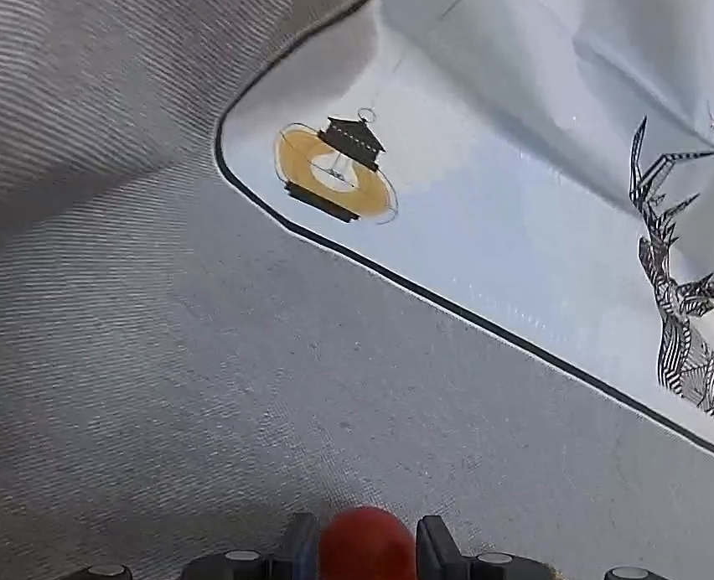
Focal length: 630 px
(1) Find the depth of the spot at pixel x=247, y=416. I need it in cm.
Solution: 19.4 centimetres
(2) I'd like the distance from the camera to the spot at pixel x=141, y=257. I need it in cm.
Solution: 19.7 centimetres
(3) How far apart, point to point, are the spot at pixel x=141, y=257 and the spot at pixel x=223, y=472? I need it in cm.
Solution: 7.5 centimetres
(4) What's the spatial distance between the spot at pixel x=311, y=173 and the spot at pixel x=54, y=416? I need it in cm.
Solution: 16.7 centimetres
